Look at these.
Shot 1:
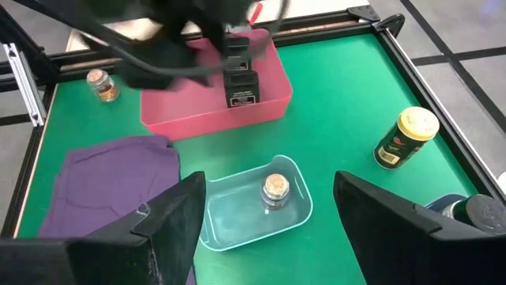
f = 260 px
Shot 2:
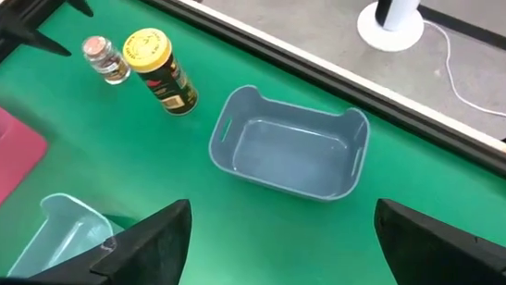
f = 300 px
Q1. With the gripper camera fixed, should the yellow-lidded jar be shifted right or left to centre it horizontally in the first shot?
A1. Left

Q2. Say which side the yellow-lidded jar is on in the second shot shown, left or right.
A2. Left

